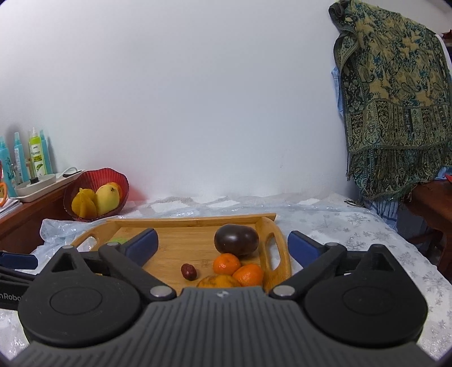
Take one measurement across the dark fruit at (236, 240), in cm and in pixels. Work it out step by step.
True size ≈ 6.4 cm
Opposite edges: (214, 237), (258, 243)
Size in pixels = sqrt((258 - 214)^2 + (243 - 237)^2) = 44 px
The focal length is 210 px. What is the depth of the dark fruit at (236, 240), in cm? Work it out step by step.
Distance from the camera = focal length * true size / size in pixels = 210 * 6.4 / 44 = 30.5 cm
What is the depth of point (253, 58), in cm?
55.6
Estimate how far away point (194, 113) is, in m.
0.618
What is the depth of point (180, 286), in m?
0.256
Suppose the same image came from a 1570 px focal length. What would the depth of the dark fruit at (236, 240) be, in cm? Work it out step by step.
Distance from the camera = focal length * true size / size in pixels = 1570 * 6.4 / 44 = 228.4 cm
